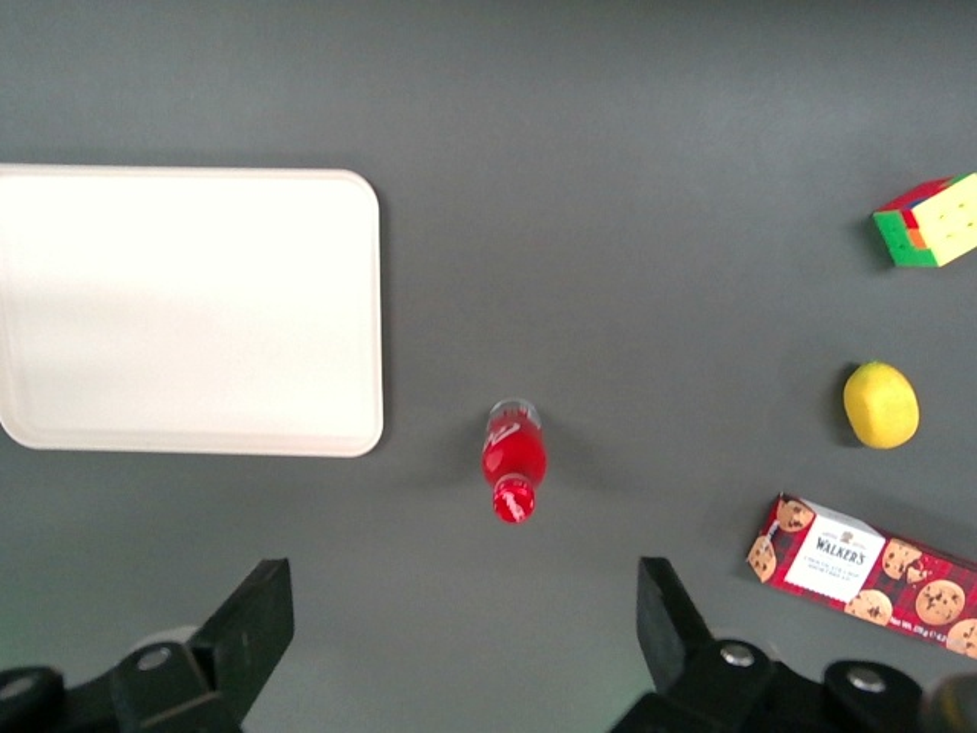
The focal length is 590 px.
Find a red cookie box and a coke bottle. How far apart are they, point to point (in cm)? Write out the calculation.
Red cookie box: pixel (815, 553), depth ≈ 55.9 cm
Coke bottle: pixel (513, 454), depth ≈ 44.3 cm
Difference in the image plane ≈ 31.5 cm
Depth difference = 55.9 - 44.3 = 11.6 cm
Straight-line distance = √(difference in the image plane² + depth difference²) = √(31.5² + 11.6²) = 33.6 cm
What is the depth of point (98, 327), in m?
0.562
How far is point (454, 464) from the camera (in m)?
0.588
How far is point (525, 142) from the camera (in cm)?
52.9
